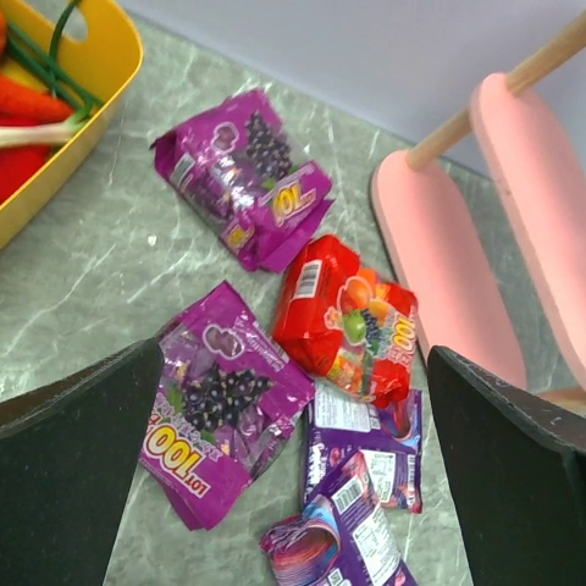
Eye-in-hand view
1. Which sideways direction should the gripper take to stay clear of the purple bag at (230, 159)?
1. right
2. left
1.
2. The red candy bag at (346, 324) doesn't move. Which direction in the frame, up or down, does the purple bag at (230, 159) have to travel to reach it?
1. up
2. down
2.
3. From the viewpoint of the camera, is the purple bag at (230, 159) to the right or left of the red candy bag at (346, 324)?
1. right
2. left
2.
